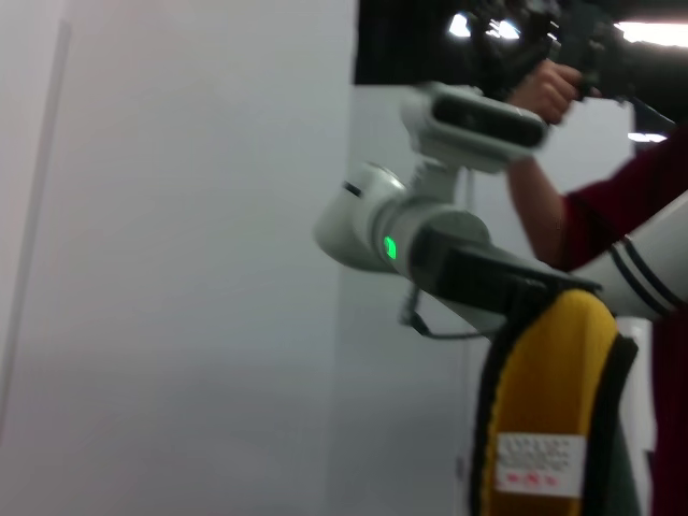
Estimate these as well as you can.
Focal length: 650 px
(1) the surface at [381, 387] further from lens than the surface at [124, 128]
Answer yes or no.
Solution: Yes.
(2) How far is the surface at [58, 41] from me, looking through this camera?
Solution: Around 0.894 m.
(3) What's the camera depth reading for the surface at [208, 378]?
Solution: Around 0.837 m.
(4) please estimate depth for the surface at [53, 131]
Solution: Around 0.884 m.
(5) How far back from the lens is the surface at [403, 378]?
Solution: Around 1.440 m.
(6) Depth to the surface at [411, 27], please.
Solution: Around 4.571 m.
